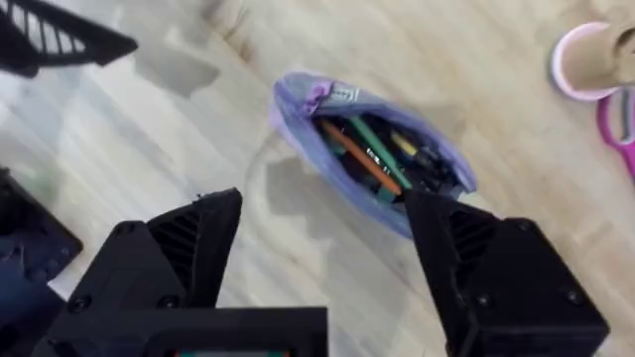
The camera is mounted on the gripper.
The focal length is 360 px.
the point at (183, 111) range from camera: 41 cm
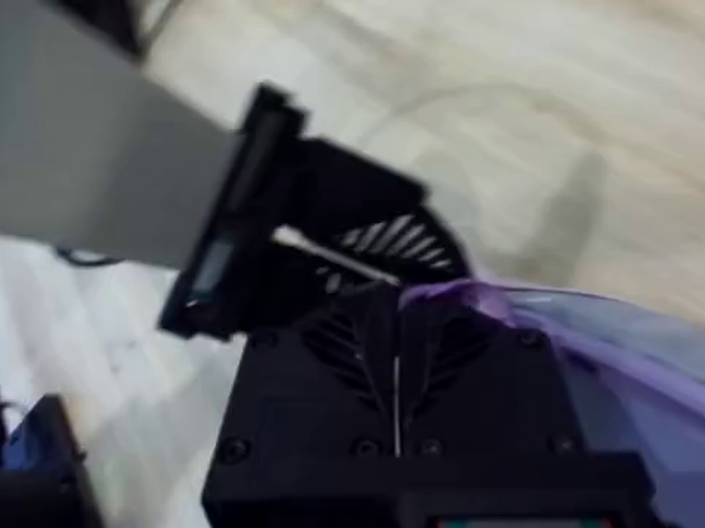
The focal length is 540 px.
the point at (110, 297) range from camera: 51 cm
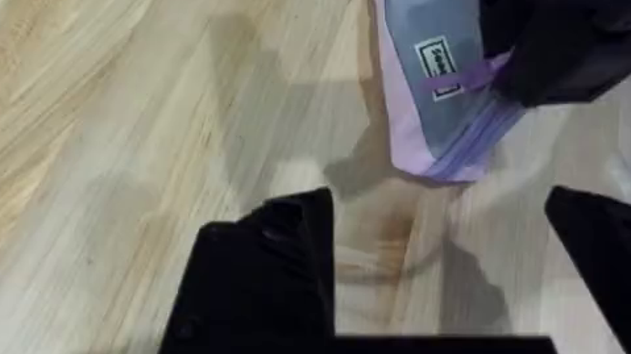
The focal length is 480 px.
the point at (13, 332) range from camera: 27 cm
